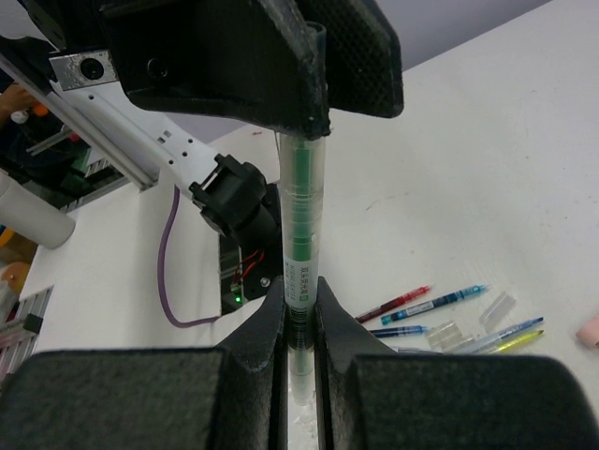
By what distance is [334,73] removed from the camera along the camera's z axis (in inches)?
2.88

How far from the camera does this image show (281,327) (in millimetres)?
94

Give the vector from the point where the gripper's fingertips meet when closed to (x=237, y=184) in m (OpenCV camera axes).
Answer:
(-0.083, -0.074, 0.298)

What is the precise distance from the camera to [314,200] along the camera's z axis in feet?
0.275

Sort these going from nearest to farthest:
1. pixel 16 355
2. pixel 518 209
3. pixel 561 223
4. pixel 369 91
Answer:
pixel 369 91 < pixel 561 223 < pixel 518 209 < pixel 16 355

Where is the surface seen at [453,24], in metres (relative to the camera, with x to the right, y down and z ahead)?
(0.260, -0.364, 0.645)

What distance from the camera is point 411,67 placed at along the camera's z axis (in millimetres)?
688

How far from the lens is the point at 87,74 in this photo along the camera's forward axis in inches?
4.25

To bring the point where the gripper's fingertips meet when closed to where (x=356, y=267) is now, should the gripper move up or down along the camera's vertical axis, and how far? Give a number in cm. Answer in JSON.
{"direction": "down", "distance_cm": 2.9}

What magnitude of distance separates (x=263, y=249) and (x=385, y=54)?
48.1cm

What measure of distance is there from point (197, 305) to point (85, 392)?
538mm

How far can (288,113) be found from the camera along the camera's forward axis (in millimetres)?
70

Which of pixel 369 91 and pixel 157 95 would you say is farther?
pixel 157 95

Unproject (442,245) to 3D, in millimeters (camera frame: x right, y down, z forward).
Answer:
(163, 17, 443)

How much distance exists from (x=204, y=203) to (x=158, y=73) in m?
0.349

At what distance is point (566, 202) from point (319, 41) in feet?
1.476

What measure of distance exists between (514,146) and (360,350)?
0.496 meters

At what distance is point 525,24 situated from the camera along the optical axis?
1.946ft

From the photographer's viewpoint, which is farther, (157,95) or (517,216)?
(517,216)

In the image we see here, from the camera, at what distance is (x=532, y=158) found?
457 millimetres

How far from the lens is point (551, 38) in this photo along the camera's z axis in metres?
0.553

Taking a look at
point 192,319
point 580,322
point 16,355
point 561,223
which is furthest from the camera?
point 16,355

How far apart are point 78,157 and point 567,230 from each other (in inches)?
60.10

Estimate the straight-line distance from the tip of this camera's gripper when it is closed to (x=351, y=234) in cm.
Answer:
36.2

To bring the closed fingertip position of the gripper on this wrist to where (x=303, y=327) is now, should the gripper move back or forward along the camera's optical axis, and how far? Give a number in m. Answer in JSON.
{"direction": "back", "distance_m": 0.034}

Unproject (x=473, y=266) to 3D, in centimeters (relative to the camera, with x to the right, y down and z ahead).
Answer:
(18.7, 4.0, 41.4)
